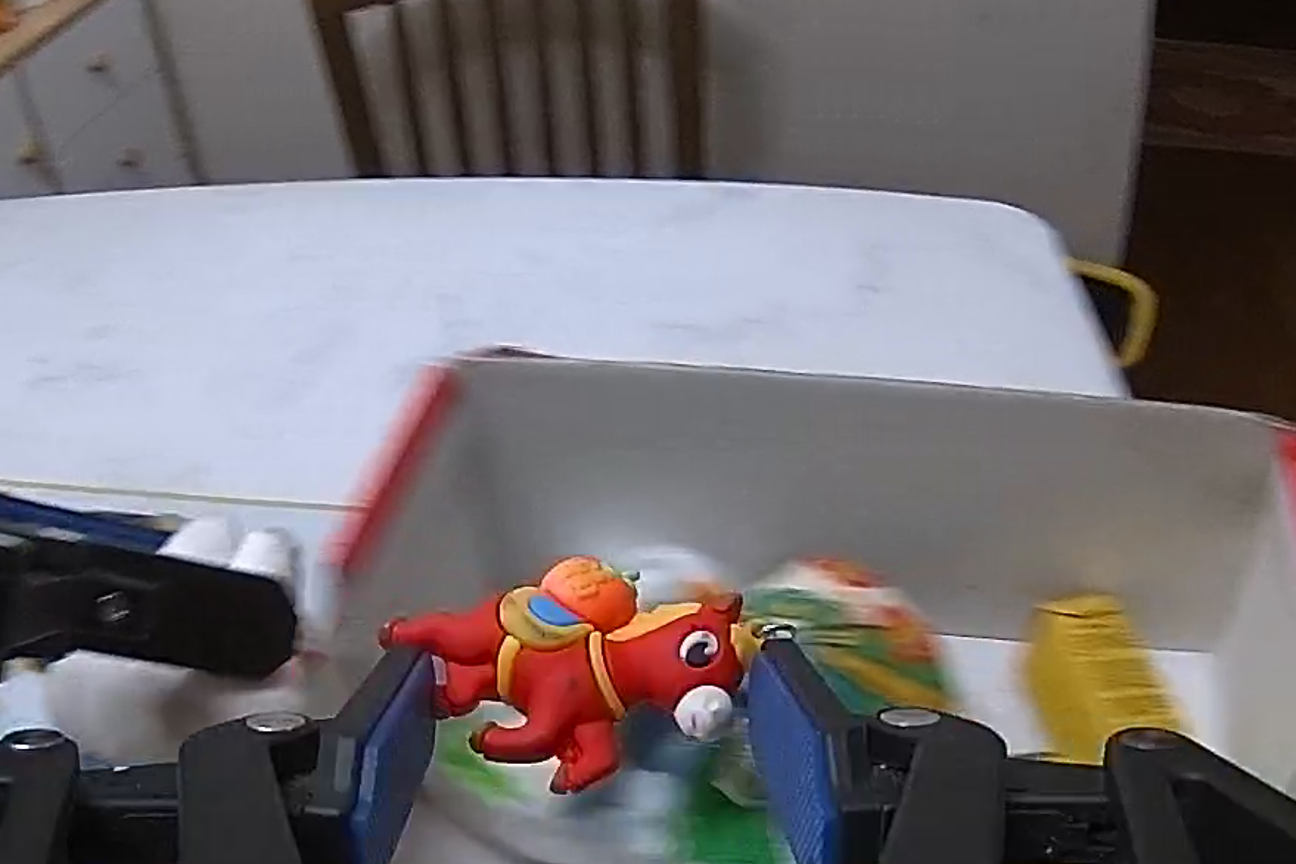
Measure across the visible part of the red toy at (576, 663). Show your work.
Physical size ≈ 2.9 cm
Endpoints: (546, 575), (614, 772)
Size in pixels = sqrt((614 - 546)^2 + (772 - 575)^2) = 208 px
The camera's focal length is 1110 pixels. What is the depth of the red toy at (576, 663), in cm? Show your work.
Distance = focal length * physical size / size in pixels = 1110 * 2.9 / 208 = 15.5 cm
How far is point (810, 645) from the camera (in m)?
0.30
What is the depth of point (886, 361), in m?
0.52
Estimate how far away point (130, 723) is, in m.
0.18
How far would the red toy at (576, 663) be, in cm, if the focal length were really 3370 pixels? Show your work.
Distance = focal length * physical size / size in pixels = 3370 * 2.9 / 208 = 47.0 cm
